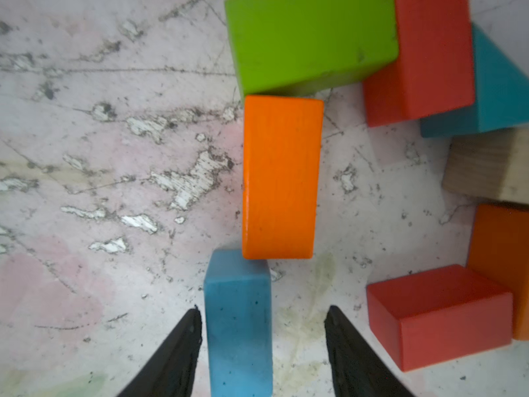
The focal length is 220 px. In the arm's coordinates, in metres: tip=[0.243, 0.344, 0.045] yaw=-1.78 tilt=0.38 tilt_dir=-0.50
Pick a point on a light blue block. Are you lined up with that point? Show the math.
Light blue block: at (238, 278)
Where the gripper would land: (262, 322)
Offset right in the image: about -0.010 m
Offset up in the image: about 0.018 m
Image right, in the arm's axes = (cos(yaw), sin(yaw)) = (cos(-1.78), sin(-1.78)) = (-0.208, -0.978)
Image up, in the arm's axes = (-sin(yaw), cos(yaw)) = (0.978, -0.208)
Move = offset right * image right + offset up * image up = -0.010 * (-0.208, -0.978) + 0.018 * (0.978, -0.208) = (0.020, 0.006) m
Goal = tip + move = (0.243, 0.344) + (0.020, 0.006) = (0.263, 0.350) m
Distance to move = sqrt(0.020^2 + 0.006^2) = 0.021 m
Lined up (within 0.02 m)? 0.021 >= 0.02, so no
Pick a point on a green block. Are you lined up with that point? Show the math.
Green block: at (306, 45)
Where the gripper would land: (262, 322)
Offset right in the image: about 0.015 m
Offset up in the image: about 0.101 m
Image right, in the arm's axes = (cos(yaw), sin(yaw)) = (cos(-1.78), sin(-1.78)) = (-0.208, -0.978)
Image up, in the arm's axes = (-sin(yaw), cos(yaw)) = (0.978, -0.208)
Move = offset right * image right + offset up * image up = 0.015 * (-0.208, -0.978) + 0.101 * (0.978, -0.208) = (0.096, -0.036) m
Goal = tip + move = (0.243, 0.344) + (0.096, -0.036) = (0.339, 0.308) m
Distance to move = sqrt(0.096^2 + (-0.036)^2) = 0.103 m
Lined up (within 0.02 m)? 0.103 >= 0.02, so no
